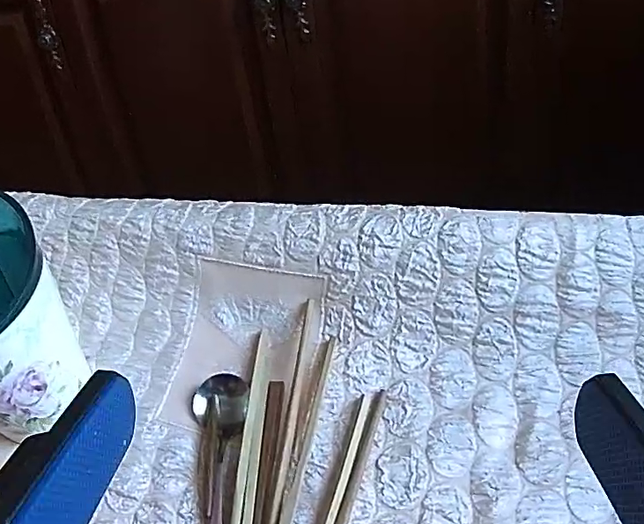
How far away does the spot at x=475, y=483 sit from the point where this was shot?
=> 0.288 m
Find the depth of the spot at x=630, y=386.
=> 0.308 m
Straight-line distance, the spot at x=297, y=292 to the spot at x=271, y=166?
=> 0.625 m
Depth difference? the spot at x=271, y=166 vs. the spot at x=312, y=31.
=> 0.186 m
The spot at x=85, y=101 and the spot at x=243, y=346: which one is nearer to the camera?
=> the spot at x=243, y=346
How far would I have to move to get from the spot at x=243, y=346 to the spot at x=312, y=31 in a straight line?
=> 0.587 m
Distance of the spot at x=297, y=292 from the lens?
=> 0.387 m
